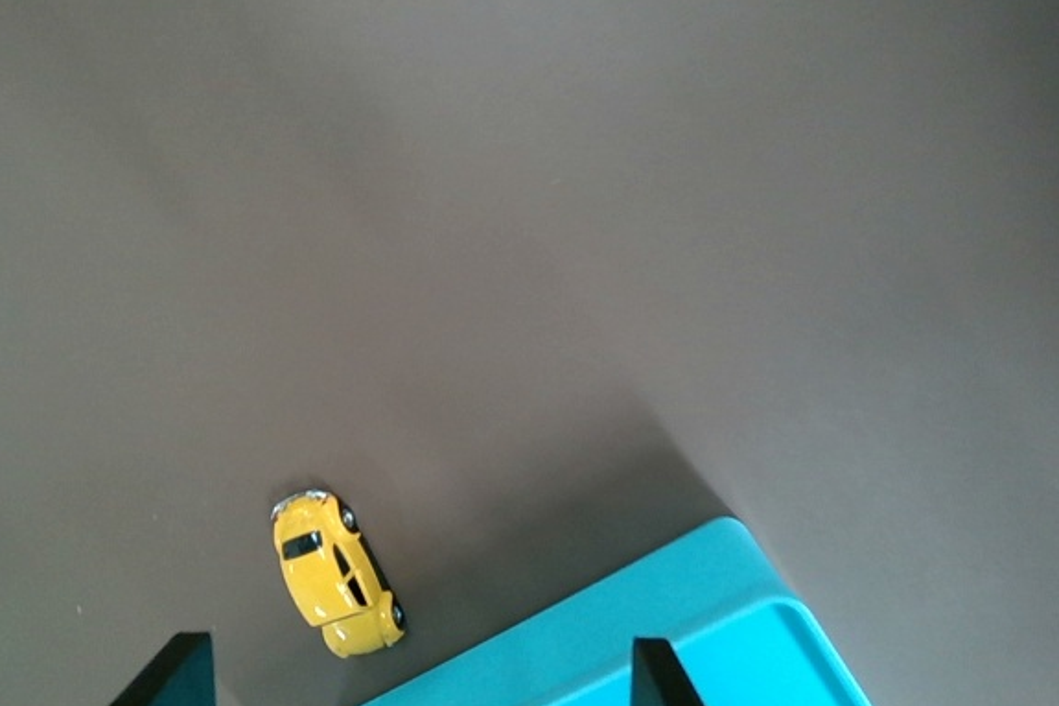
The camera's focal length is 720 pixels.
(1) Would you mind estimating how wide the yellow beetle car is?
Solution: ~51mm
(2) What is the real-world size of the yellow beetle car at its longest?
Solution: ~104mm
